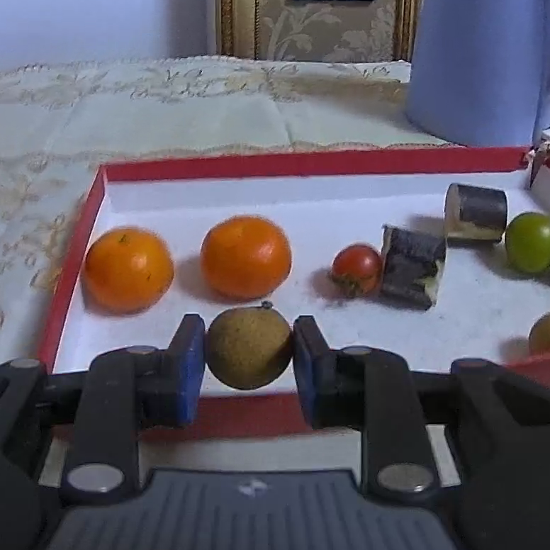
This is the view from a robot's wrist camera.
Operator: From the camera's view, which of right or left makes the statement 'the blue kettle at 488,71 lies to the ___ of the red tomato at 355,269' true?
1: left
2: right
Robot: 2
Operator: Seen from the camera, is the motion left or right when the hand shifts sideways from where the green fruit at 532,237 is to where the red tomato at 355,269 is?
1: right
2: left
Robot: 2
